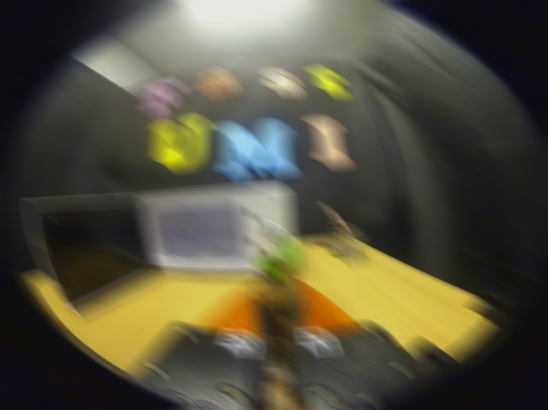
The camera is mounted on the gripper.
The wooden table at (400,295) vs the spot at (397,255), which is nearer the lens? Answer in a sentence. The nearer one is the wooden table at (400,295).
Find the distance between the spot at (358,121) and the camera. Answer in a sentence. It's about 82.8 cm away.
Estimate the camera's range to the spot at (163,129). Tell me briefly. Somewhere near 87.7 cm.
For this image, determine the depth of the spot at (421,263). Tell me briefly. Looks like 57.1 cm.
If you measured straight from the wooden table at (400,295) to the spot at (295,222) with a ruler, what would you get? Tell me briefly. Around 63.1 cm, point to point.
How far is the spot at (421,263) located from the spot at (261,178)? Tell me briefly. Roughly 84.7 cm.
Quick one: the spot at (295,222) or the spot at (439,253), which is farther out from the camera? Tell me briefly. Probably the spot at (295,222).
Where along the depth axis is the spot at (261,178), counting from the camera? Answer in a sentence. It's 85.9 cm away.
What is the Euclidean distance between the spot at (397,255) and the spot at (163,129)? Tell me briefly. Close to 149.1 cm.
